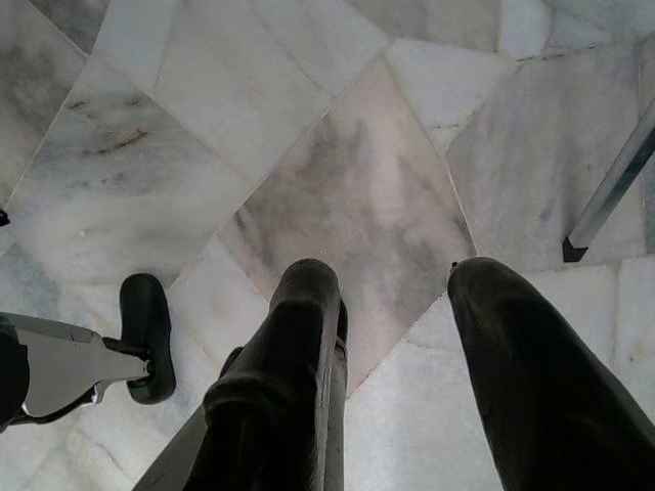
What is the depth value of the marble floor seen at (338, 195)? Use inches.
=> 24.6 inches
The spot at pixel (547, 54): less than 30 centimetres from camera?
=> No
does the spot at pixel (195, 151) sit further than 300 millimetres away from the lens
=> Yes
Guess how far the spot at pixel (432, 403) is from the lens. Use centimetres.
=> 61.1 centimetres
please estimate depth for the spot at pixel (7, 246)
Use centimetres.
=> 65.0 centimetres
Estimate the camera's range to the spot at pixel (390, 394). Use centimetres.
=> 61.4 centimetres
